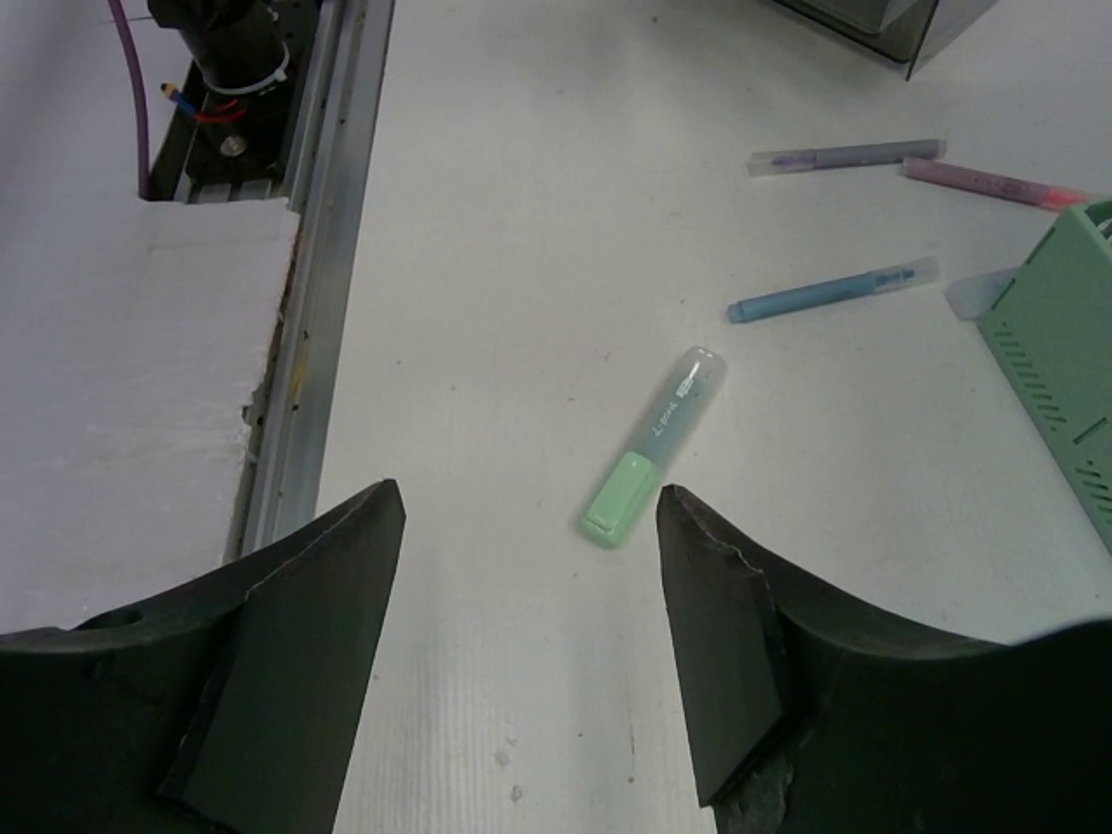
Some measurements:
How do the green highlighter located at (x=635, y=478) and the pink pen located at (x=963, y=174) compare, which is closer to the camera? green highlighter
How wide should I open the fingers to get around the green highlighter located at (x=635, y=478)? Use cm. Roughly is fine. 2
